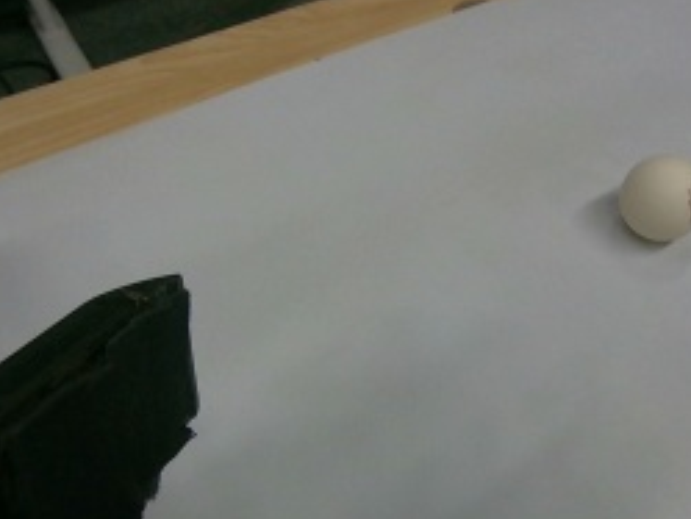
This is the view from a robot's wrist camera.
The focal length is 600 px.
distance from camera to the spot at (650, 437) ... 21.2 cm
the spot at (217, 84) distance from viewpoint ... 40.6 cm
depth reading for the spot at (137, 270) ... 28.0 cm
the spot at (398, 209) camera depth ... 29.6 cm
